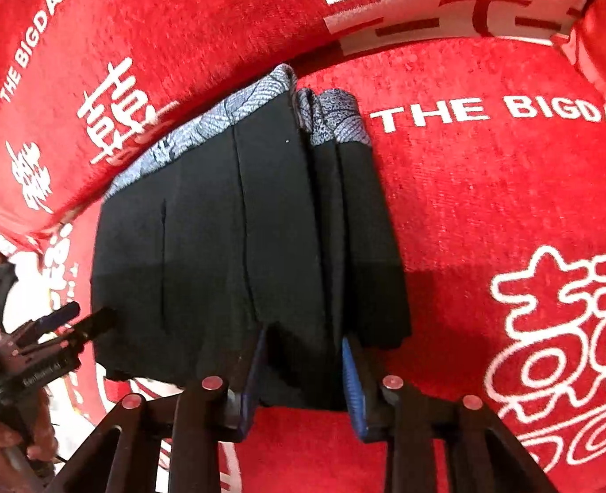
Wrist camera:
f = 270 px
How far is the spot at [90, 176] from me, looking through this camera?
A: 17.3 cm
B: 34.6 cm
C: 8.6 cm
B: 34.6 cm

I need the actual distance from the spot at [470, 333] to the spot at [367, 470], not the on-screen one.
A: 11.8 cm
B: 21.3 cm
A: 11.8 cm

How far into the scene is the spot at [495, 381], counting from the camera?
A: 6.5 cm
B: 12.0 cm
B: 12.0 cm

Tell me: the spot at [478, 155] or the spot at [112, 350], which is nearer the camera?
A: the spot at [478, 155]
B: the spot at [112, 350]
A: the spot at [478, 155]

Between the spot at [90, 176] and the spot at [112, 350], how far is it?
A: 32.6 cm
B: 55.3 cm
A: 32.6 cm

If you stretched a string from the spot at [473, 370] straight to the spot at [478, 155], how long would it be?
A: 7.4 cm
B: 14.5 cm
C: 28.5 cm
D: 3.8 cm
B: 14.5 cm

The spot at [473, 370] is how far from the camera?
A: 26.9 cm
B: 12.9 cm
B: 12.9 cm

